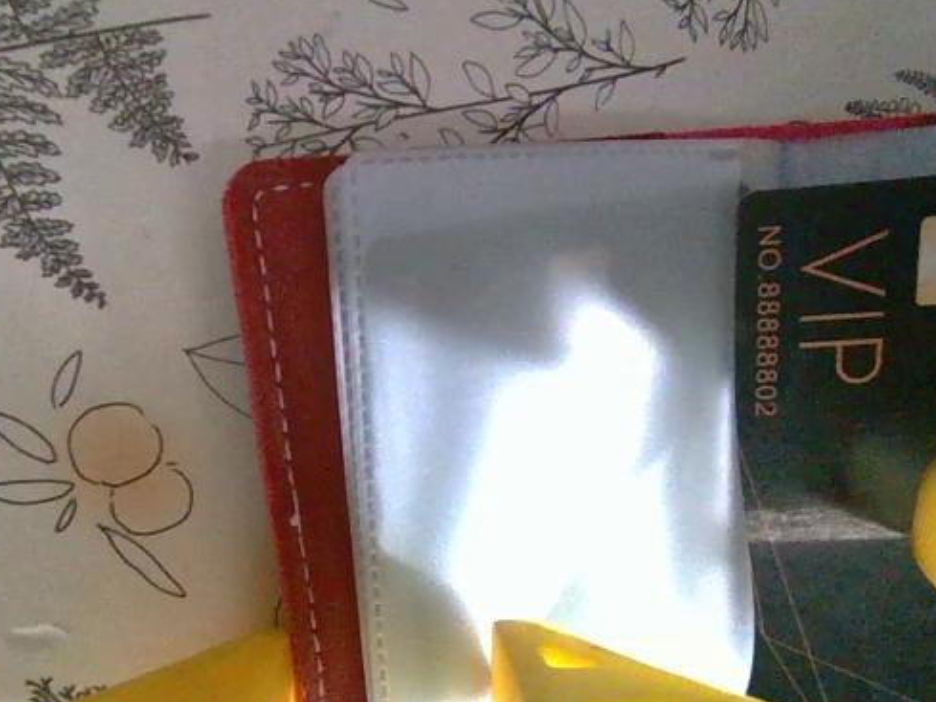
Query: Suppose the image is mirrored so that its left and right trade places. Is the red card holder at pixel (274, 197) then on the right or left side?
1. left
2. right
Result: 2. right
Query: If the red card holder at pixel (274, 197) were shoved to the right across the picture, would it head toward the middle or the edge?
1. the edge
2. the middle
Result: 2. the middle
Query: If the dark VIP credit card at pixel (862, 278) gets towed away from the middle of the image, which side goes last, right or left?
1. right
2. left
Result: 2. left
